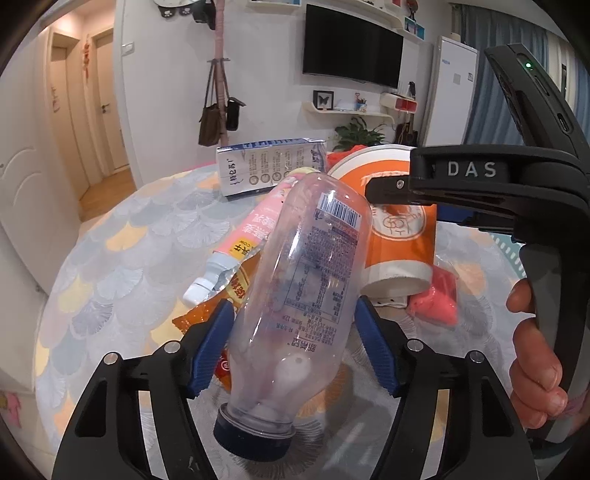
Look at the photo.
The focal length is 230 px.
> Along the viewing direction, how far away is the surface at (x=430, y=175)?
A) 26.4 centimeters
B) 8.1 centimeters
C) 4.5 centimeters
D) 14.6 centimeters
B) 8.1 centimeters
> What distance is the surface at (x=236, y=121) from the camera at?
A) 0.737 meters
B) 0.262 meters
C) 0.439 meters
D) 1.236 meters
D) 1.236 meters
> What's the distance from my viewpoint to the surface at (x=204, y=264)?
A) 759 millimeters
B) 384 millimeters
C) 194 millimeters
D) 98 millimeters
C) 194 millimeters
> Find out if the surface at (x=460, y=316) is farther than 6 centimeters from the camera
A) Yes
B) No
A) Yes
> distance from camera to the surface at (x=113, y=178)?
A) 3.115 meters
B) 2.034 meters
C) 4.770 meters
B) 2.034 meters
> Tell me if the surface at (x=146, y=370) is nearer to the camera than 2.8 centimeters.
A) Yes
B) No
B) No
